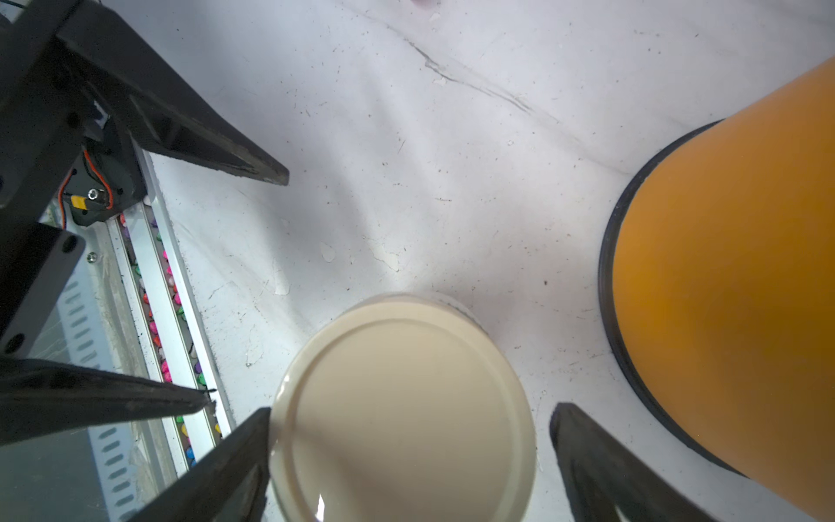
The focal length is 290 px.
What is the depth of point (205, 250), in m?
0.261
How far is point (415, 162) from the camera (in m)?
0.241
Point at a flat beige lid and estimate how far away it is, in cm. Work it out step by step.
Position in the image: (402, 407)
Edge pixels: (272, 408), (529, 408)
Span in pixels = 529 − 272 = 257 px
Real span ≈ 7.7 cm
Depth = focal length × real span / span in pixels = 290 × 7.7 / 257 = 8.7 cm
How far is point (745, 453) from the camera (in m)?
0.145
